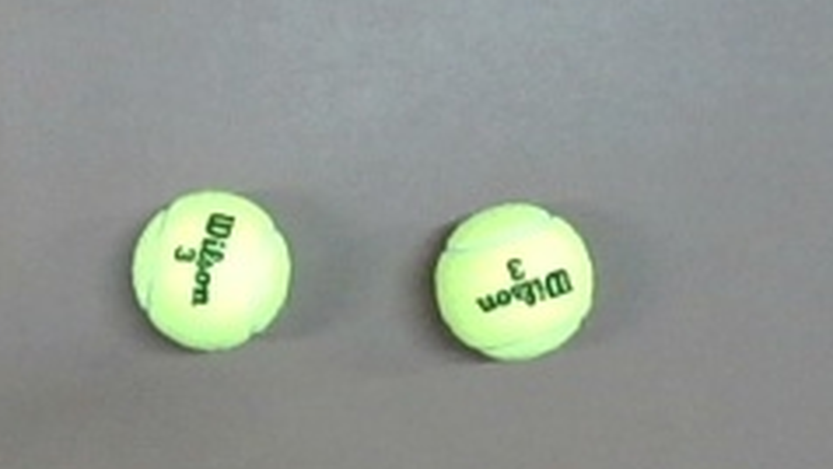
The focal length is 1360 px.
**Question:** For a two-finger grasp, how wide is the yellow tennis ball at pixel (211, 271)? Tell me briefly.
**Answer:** It measures about 0.066 m.

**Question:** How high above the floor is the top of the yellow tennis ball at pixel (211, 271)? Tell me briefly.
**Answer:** It reaches 0.060 m.

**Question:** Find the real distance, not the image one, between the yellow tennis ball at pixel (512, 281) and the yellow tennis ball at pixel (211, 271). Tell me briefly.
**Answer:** Just about 0.127 m.

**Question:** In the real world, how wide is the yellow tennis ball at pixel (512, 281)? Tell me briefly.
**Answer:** roughly 0.067 m

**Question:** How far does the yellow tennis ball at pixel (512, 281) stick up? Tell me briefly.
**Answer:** I'd say 0.060 m.

